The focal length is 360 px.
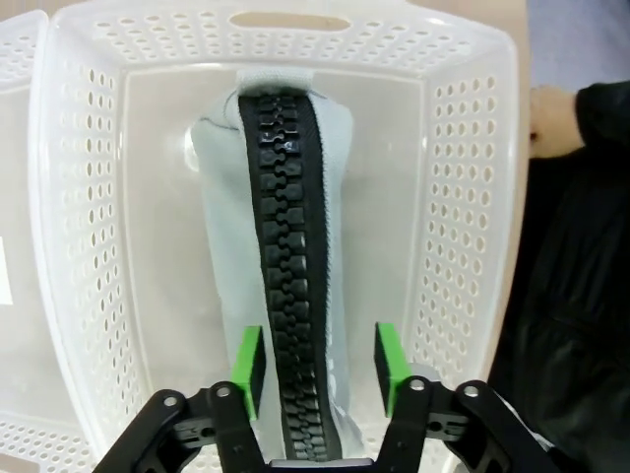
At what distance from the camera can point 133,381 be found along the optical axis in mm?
203

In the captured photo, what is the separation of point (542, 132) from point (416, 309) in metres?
0.261

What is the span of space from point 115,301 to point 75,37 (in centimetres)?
14.5

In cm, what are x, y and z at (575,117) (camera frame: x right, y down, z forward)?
(26.9, -13.0, 28.5)

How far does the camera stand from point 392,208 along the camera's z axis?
0.719ft

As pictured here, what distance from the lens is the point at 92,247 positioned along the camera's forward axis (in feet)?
0.523

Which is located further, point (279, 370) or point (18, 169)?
point (18, 169)

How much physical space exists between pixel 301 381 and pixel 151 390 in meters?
0.154

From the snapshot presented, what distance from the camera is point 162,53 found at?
16.0cm

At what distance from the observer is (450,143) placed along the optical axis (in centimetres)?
18.5

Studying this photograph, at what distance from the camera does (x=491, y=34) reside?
13.5 centimetres

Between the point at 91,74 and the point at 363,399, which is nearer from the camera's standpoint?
the point at 91,74

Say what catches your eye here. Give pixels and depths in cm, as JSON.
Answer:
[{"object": "grey pouch", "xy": [285, 227], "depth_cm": 11.9}]

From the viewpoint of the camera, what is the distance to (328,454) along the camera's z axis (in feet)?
0.461

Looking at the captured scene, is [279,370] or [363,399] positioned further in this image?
[363,399]

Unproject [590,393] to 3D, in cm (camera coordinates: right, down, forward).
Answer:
(24.3, 13.3, 22.9)

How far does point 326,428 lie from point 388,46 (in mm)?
182

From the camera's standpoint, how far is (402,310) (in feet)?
0.775
